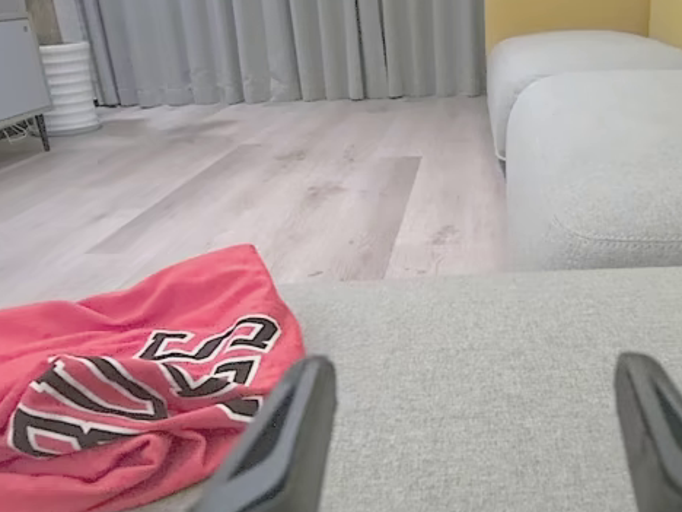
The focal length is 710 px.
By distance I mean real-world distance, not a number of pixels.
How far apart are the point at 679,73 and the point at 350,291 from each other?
1.174 metres

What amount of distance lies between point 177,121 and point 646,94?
8.515 feet

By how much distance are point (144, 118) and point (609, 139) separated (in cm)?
303.7

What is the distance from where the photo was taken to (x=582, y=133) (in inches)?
37.03

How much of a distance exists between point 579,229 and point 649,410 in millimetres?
609

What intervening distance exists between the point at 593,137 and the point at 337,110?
8.679ft

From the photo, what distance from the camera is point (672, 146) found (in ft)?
2.615

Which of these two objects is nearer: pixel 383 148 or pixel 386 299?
pixel 386 299

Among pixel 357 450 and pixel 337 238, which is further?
pixel 337 238

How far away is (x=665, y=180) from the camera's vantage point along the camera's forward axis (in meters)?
0.698

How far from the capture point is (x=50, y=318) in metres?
0.368

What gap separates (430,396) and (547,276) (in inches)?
6.67

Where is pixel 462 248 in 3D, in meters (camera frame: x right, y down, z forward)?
(0.272, -0.017, 1.580)

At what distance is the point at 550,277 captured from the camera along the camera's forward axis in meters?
0.451

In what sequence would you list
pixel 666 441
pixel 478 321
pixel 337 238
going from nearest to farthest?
pixel 666 441 < pixel 478 321 < pixel 337 238

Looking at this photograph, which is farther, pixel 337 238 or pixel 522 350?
pixel 337 238

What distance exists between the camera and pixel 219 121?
10.977 feet

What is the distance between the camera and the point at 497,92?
200.5 cm

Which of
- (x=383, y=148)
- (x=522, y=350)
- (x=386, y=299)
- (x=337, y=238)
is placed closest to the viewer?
(x=522, y=350)

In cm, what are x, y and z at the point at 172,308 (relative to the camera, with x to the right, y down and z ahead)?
(-8.3, 2.7, 37.7)

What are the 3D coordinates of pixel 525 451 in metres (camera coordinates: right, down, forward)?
(0.072, 0.077, 0.269)

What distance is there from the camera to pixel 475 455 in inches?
10.74

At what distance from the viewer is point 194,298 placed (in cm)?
37.8
